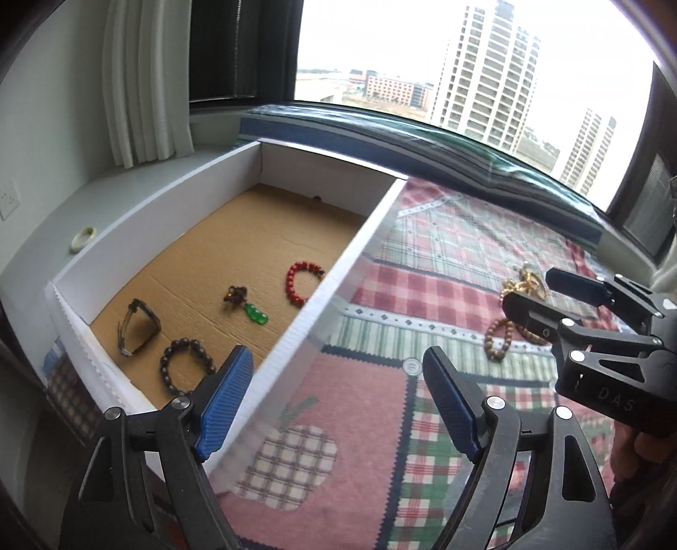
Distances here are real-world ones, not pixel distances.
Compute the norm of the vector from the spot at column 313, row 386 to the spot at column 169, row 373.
16.1 cm
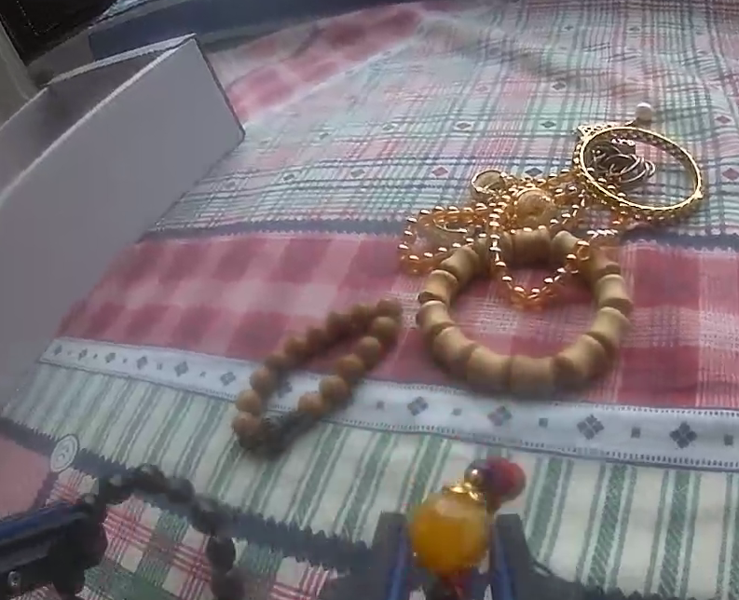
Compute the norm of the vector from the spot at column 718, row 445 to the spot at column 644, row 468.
2.7 cm
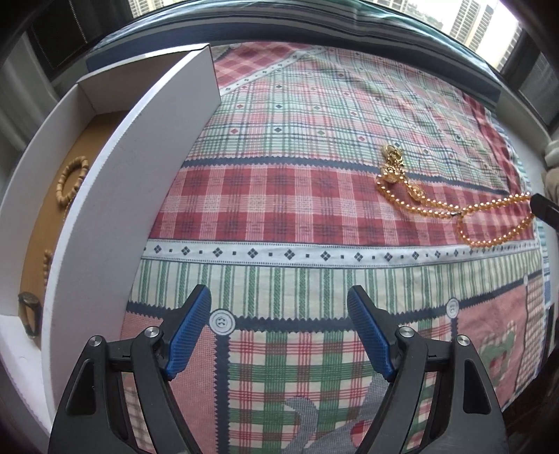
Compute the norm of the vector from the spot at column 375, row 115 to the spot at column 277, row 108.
14.0 cm
